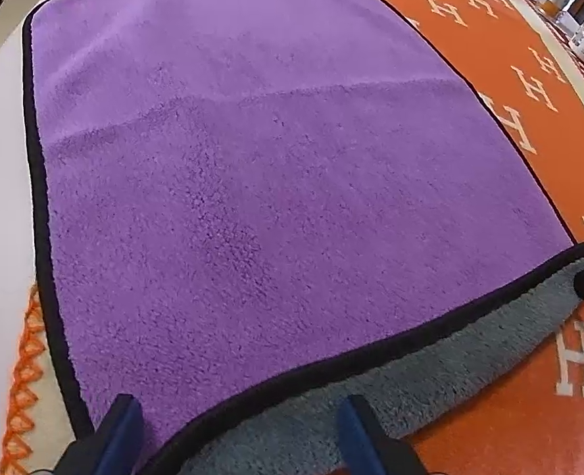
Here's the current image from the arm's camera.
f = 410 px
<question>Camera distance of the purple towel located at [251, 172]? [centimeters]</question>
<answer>About 17.5 cm</answer>
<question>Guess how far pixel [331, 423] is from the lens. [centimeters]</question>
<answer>About 11.7 cm</answer>
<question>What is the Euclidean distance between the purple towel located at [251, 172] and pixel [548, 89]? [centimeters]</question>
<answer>About 36.0 cm</answer>
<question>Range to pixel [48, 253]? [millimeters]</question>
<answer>About 135 mm</answer>
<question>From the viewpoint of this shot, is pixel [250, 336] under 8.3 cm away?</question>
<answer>No</answer>
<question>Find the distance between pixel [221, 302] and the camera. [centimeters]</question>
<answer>About 14.3 cm</answer>
